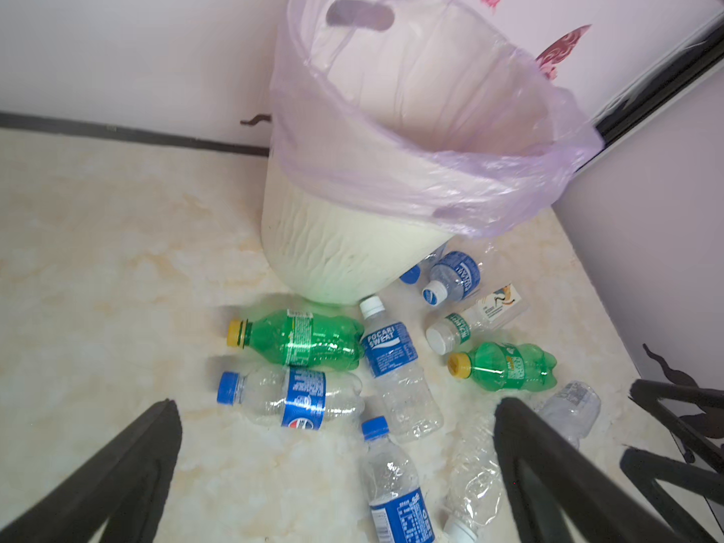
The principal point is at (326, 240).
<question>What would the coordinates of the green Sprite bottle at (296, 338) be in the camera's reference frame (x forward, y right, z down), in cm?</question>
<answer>[38.0, -4.2, 11.5]</answer>
